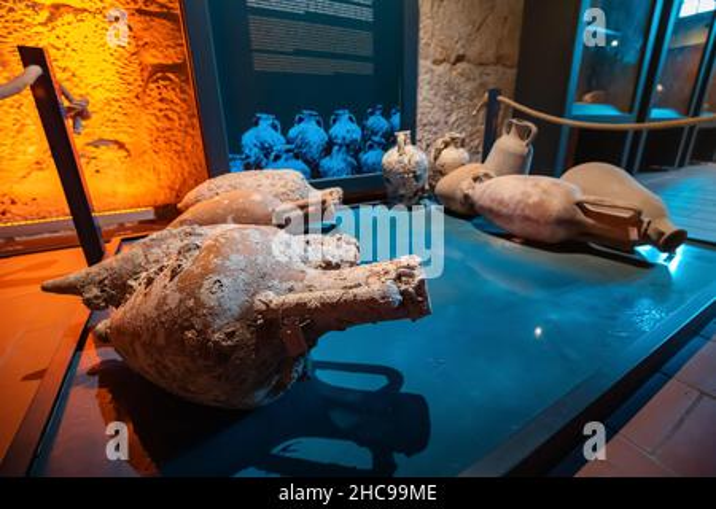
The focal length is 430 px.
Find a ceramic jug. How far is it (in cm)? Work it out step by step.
Pixel: (557, 212)
Edge pixels: (471, 193), (648, 237)
Size in the image = √((648 - 471)² + (237 - 193)²) = 182 px
True size ≈ 77.3 cm
Depth = focal length × true size / size in the image = 430 × 77.3 / 182 = 182.6 cm
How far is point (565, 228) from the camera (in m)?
1.807
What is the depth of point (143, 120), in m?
2.241
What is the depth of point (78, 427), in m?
1.034
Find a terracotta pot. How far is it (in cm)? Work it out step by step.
Pixel: (632, 196)
Edge pixels: (578, 166), (684, 240)
Size in the image = √((684 - 578)² + (240 - 166)²) = 129 px
True size ≈ 56.3 cm
Depth = focal length × true size / size in the image = 430 × 56.3 / 129 = 187.7 cm
